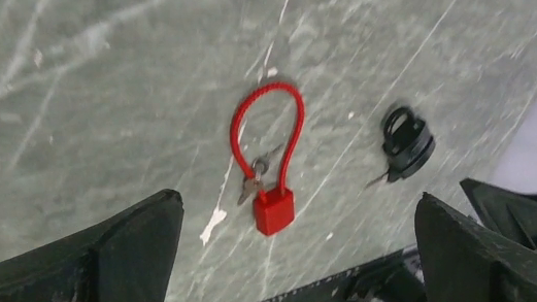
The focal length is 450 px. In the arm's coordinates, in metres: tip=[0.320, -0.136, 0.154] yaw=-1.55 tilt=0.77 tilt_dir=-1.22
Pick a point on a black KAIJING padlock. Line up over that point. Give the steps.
Black KAIJING padlock: at (408, 141)
Going straight down, the gripper lands at: (121, 54)
Gap right in the image ≈ 0.249 m
Gap up in the image ≈ -0.172 m
Image right, in the arm's axes = (cos(yaw), sin(yaw)) = (cos(-1.55), sin(-1.55)) = (0.021, -1.000)
Image up, in the arm's axes = (-sin(yaw), cos(yaw)) = (1.000, 0.021)
Move = gap right × image right + gap up × image up = 0.249 × (0.021, -1.000) + (-0.172) × (1.000, 0.021) = (-0.167, -0.253) m
Goal = tip + move = (0.320, -0.136) + (-0.167, -0.253) = (0.153, -0.389) m
Distance to move = √((-0.167)² + (-0.253)²) = 0.303 m
Lined up before moving (within 0.02 m)? 0.303 ≥ 0.02, so no
